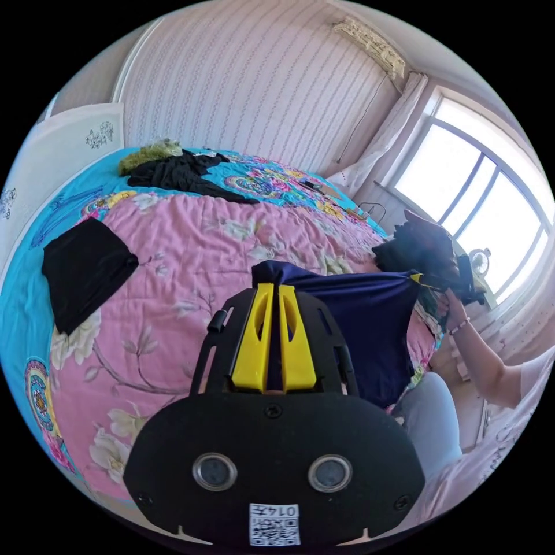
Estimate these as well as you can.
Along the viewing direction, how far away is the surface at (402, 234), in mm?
Approximately 636 mm

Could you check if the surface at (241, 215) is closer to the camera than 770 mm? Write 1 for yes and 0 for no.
1

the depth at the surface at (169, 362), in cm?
Approximately 19.4 cm

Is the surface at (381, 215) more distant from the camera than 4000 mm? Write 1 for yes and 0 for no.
0

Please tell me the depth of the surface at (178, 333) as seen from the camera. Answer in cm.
Approximately 22.5 cm

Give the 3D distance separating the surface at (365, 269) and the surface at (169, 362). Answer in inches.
Approximately 27.3 in

